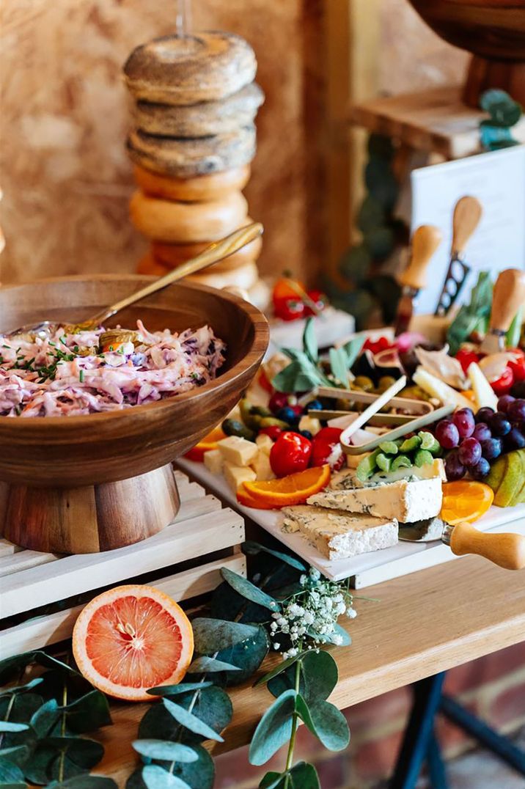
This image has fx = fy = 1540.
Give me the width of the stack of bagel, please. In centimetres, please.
12 centimeters.
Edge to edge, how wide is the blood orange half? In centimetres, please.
9 centimeters.
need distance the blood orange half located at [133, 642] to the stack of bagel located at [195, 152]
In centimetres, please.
52 centimeters.
